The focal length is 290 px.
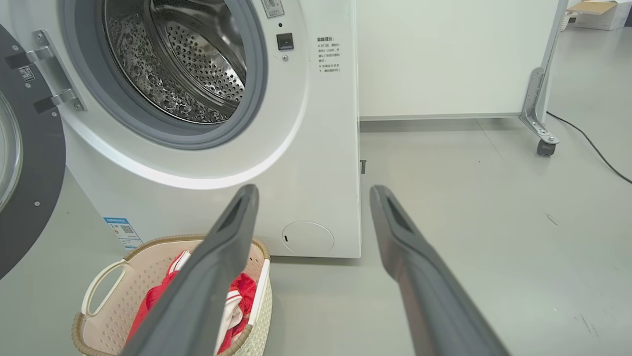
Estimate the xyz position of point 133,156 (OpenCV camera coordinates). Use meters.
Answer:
(-0.340, -0.041, 0.512)

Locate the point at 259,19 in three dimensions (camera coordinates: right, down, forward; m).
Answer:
(-0.074, -0.205, 0.371)

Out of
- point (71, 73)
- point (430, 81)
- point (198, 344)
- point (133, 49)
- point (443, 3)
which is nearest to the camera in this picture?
point (198, 344)

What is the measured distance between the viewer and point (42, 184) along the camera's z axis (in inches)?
15.76

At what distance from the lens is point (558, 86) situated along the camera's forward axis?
131.4cm

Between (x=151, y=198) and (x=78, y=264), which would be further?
(x=78, y=264)

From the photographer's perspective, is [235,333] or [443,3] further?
[443,3]

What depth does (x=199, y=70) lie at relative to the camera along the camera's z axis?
0.776m

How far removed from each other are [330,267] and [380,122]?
0.736 meters

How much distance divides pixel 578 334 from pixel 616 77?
1.534 metres

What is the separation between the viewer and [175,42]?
74.3 cm

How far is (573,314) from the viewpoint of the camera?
0.488 meters

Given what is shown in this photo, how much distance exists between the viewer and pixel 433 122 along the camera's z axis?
1.130 metres

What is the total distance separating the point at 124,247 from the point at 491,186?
3.259 feet

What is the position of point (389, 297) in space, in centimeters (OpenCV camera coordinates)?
(14.1, 23.0, 54.4)

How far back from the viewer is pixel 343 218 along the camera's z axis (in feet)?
1.733

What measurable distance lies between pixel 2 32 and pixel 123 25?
0.950 feet

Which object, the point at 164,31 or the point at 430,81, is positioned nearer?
the point at 164,31

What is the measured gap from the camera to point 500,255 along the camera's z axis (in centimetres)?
60.5

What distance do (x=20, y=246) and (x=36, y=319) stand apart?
328 mm

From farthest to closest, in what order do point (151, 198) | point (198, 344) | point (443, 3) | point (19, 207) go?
point (443, 3) → point (151, 198) → point (19, 207) → point (198, 344)

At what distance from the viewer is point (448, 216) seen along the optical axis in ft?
2.348

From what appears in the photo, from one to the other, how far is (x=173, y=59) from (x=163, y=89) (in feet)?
0.375
